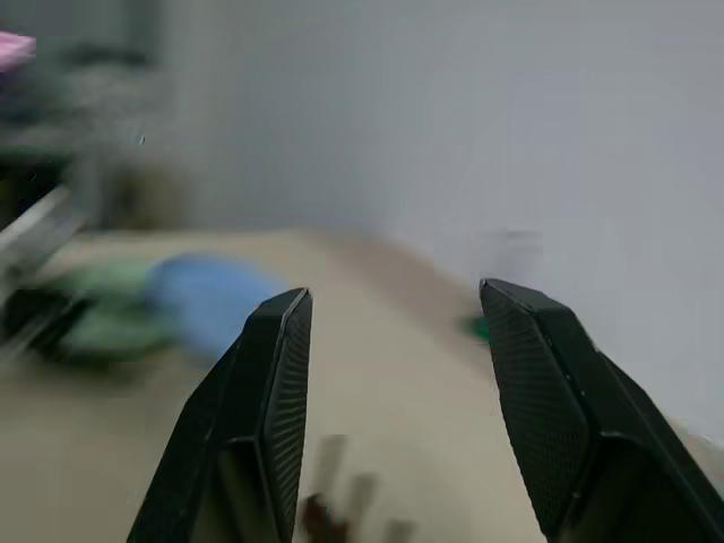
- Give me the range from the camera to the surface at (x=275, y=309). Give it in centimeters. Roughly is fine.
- approximately 8 centimeters
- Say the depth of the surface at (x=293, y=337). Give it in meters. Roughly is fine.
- approximately 0.08 meters
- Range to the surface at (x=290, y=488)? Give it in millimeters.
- approximately 71 millimeters
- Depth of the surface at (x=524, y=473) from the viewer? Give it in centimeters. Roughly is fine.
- approximately 8 centimeters
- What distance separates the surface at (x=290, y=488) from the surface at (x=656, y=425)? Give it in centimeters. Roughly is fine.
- approximately 5 centimeters
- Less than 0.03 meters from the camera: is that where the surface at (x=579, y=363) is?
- no
